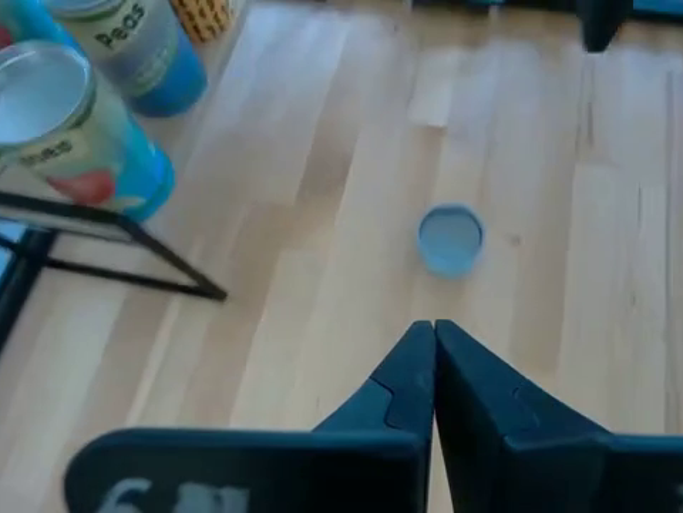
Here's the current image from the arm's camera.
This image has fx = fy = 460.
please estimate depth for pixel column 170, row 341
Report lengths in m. 0.458
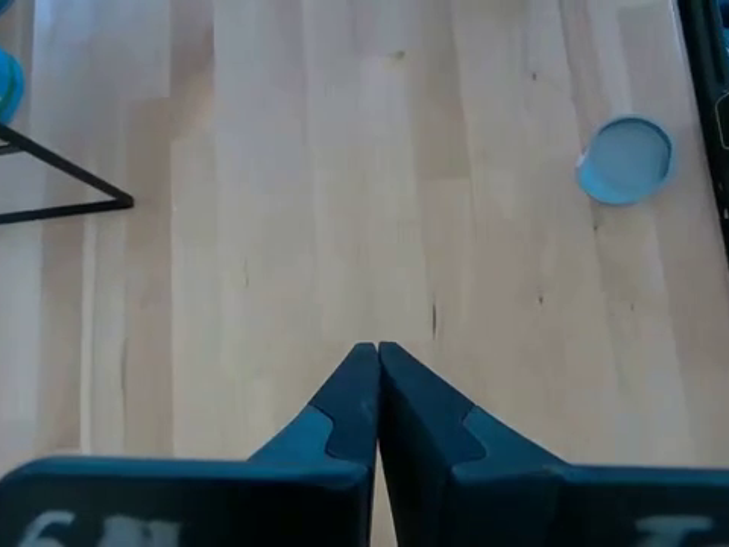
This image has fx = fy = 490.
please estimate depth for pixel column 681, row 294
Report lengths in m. 0.408
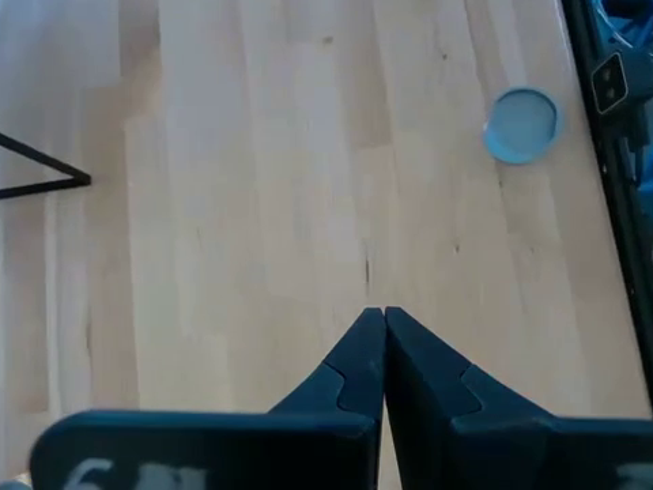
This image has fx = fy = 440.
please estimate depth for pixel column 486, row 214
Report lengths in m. 0.418
